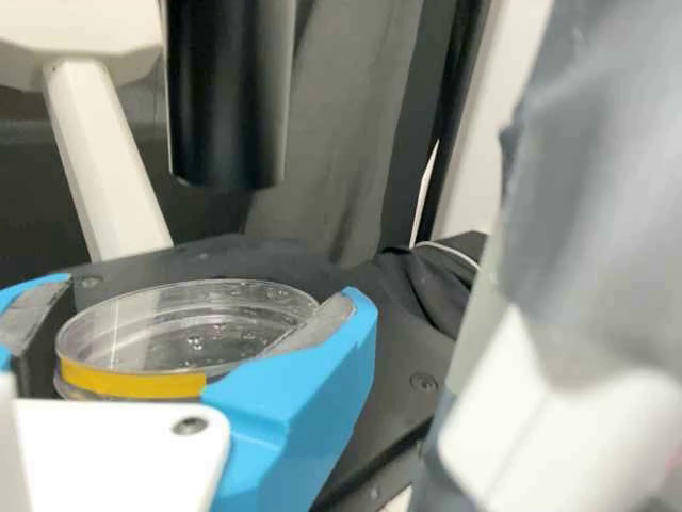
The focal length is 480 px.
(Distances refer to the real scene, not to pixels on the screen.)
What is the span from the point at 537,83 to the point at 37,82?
33.3 cm

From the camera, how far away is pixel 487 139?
106.2 cm

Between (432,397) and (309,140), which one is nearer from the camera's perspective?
(432,397)

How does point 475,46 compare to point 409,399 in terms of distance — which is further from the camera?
point 475,46

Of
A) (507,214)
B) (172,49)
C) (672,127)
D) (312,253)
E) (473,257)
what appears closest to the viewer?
(672,127)

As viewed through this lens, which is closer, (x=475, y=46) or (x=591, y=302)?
(x=591, y=302)

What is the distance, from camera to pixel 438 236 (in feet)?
4.024

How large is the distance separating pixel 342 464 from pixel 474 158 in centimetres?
101.7

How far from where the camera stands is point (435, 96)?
1.121 m

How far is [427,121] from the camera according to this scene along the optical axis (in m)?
1.143

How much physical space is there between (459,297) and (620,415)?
720 mm

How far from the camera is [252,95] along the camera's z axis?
160mm

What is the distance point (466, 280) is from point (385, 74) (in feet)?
1.631

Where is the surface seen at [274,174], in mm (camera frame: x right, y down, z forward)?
(-25, -31, 183)

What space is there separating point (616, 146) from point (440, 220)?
1188 millimetres

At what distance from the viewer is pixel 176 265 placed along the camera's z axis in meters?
0.278

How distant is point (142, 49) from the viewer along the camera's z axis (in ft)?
1.066

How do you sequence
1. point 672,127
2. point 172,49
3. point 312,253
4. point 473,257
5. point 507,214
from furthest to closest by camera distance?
point 473,257, point 312,253, point 172,49, point 507,214, point 672,127

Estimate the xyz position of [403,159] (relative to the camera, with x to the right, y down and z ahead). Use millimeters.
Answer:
(151, -232, 1163)

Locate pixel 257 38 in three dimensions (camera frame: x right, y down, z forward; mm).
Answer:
(-26, -68, 153)

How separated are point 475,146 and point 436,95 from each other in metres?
0.154

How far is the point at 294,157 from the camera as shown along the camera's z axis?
100.9 cm

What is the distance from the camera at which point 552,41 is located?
0.232 ft
